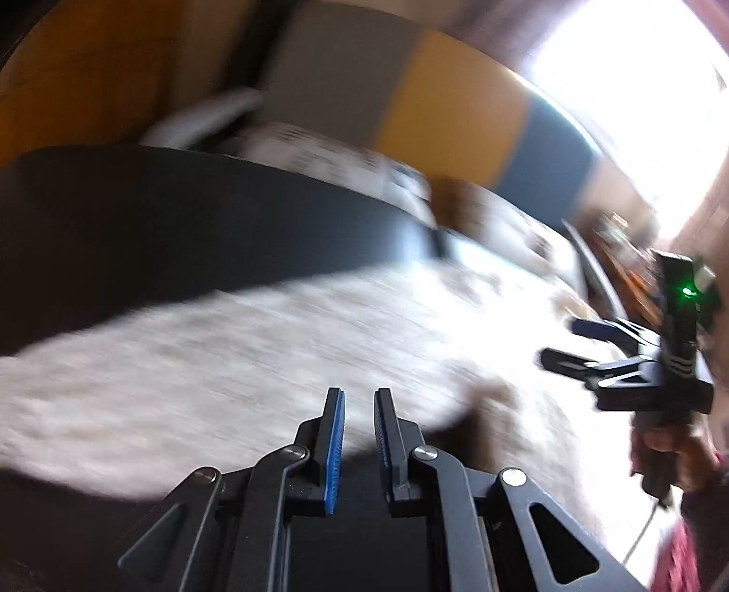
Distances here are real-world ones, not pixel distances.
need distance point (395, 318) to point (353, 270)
roughly 6.7cm
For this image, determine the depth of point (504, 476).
Looks like 6.1cm.
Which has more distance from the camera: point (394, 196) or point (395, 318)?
Farther: point (394, 196)
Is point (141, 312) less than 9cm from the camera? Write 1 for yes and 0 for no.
0
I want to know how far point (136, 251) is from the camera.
I'd estimate 18.4cm.
